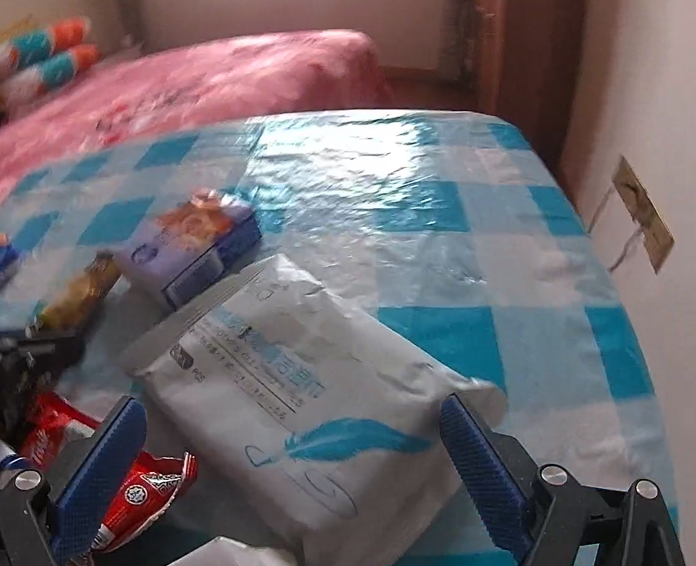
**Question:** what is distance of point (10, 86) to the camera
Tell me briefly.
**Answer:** Point (10, 86) sits 1092 millimeters from the camera.

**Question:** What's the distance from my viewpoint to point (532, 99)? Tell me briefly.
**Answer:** Relative to the camera, point (532, 99) sits at a depth of 1146 millimeters.

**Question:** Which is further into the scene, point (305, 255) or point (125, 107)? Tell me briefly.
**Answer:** Of the pair point (305, 255) and point (125, 107), the one farther out is point (125, 107).

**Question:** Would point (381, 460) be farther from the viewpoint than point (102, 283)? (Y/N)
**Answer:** N.

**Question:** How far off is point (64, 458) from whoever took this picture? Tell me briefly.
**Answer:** The depth of point (64, 458) is 62 millimeters.

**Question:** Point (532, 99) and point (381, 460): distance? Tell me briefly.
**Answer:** Measured in 3D, the distance from point (532, 99) to point (381, 460) is 1439 millimeters.

